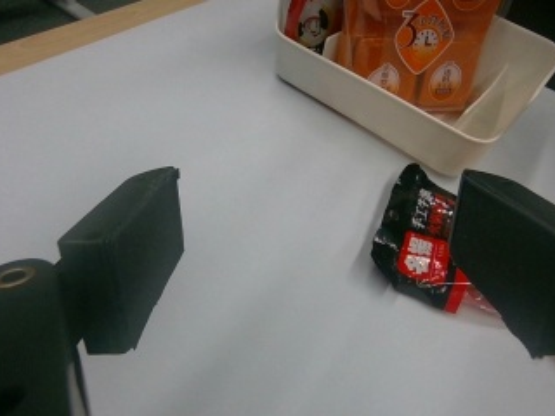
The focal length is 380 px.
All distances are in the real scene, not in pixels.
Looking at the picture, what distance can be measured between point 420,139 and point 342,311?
0.164m

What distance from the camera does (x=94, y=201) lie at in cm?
26.2

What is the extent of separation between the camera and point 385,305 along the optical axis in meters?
0.244

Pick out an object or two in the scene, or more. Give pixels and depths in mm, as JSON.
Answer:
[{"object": "packet", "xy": [417, 248], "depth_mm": 264}, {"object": "orange bag", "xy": [420, 44], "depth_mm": 322}]

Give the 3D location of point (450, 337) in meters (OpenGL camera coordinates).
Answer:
(0.111, -0.083, -0.236)

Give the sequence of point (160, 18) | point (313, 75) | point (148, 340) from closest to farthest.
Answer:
point (148, 340) → point (313, 75) → point (160, 18)

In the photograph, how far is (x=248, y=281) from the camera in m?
0.241

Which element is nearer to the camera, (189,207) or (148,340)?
(148,340)

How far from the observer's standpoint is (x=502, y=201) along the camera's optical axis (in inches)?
3.30

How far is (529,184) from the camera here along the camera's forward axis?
0.342 meters

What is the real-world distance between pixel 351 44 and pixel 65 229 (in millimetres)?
261

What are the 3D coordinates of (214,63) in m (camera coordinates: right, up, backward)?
(-0.065, 0.149, -0.387)

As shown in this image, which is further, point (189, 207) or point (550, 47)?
point (550, 47)

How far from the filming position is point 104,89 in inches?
13.30

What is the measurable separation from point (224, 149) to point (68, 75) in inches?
6.45

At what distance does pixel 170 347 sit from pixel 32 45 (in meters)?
0.348

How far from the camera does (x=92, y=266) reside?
0.068m

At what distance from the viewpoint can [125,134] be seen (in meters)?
0.307
